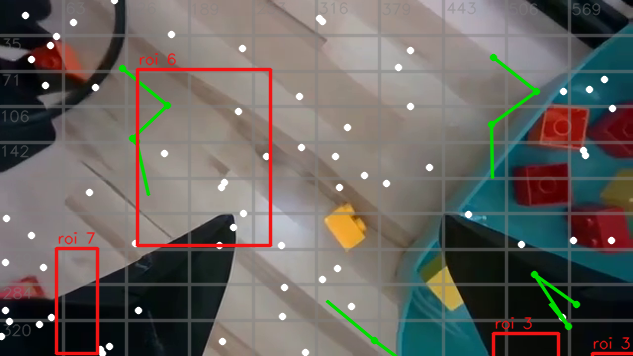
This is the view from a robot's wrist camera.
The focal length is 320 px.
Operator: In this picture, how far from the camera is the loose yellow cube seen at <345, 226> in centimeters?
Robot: 25.5
